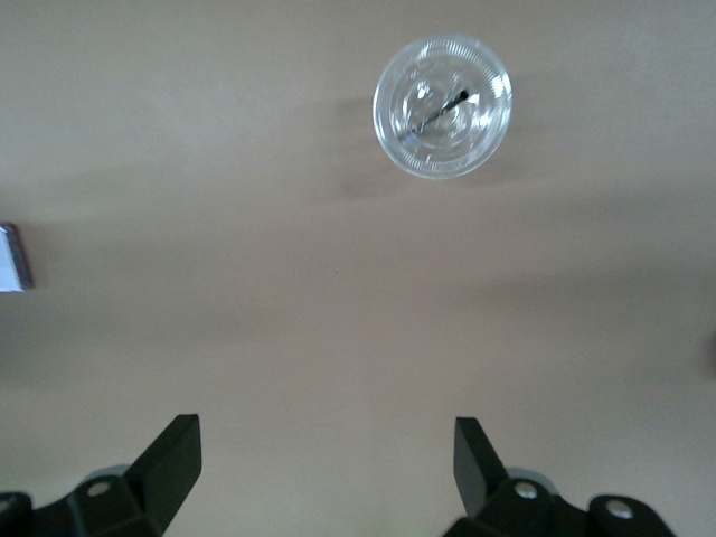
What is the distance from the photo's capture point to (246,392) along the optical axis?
569mm

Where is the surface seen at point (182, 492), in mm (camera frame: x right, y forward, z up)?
(-56, 136, -70)

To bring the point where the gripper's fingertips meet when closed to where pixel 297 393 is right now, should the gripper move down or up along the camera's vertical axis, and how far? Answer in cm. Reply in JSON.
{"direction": "down", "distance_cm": 10.0}

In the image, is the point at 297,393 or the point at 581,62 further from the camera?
the point at 297,393

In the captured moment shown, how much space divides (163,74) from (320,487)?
0.555 metres

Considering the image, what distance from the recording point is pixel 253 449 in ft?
1.953

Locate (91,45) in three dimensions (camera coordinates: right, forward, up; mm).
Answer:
(-289, 459, 241)

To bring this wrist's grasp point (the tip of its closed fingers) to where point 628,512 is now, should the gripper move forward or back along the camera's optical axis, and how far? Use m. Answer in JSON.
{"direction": "back", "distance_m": 0.071}

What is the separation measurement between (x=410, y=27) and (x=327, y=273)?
27.1 cm

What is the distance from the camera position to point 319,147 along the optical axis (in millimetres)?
465

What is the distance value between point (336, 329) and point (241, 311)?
120 millimetres

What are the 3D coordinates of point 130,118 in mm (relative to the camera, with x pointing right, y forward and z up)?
(-256, 477, 169)

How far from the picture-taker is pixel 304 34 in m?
0.434

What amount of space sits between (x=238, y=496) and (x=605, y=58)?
705mm

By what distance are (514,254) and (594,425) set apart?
24.6cm

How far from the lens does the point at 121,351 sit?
571 millimetres

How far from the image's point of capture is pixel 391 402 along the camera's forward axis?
1.802 feet

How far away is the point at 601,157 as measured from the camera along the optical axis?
438 mm

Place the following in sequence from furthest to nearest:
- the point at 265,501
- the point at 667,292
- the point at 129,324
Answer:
the point at 265,501
the point at 129,324
the point at 667,292

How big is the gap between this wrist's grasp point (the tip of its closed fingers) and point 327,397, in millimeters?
409

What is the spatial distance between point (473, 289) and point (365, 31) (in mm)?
294

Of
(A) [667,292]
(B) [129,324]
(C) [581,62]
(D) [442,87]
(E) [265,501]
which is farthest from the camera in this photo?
(E) [265,501]

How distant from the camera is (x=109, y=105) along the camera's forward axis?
18.75 inches

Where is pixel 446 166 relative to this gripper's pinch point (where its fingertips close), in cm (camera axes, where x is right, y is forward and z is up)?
(7.6, 16.2, 13.8)

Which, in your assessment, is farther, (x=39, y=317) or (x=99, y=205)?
(x=39, y=317)

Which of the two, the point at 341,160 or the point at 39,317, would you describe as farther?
the point at 39,317

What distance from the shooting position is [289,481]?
60.5 cm
